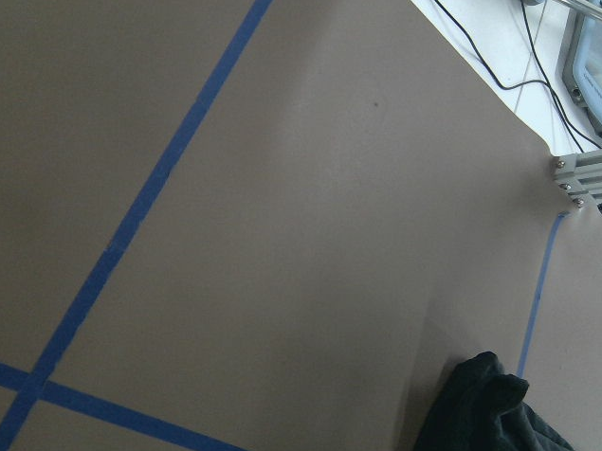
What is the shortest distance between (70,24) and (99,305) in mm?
160

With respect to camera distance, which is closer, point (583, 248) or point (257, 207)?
point (257, 207)

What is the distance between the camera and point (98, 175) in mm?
250

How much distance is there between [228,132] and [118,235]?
98 millimetres

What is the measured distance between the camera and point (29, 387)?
0.22 metres

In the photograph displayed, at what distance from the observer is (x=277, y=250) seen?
30.8cm

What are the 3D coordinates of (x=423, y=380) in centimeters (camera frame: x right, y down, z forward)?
(10.3, 13.1, 37.2)

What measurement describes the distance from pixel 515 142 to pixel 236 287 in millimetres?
354

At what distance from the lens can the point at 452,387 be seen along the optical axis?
1.238 ft

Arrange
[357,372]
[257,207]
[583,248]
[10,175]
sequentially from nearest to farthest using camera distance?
[10,175]
[257,207]
[357,372]
[583,248]

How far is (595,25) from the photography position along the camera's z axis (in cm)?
77.9

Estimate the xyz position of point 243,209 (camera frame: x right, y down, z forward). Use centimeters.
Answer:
(-3.9, -1.1, 29.7)

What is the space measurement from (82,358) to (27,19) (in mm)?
186

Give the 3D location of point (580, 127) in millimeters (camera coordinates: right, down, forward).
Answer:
(488, -171, 768)

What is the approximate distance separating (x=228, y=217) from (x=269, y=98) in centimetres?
9.3

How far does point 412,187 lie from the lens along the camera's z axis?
385 millimetres

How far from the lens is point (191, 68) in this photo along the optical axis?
0.29 meters

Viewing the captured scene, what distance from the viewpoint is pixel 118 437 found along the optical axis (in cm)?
24.4

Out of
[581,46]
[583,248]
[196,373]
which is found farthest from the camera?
[581,46]

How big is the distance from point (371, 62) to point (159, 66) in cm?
18.0

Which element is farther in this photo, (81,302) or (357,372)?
(357,372)

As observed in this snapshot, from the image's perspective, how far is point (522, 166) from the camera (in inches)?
18.81

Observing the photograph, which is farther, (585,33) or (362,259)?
(585,33)
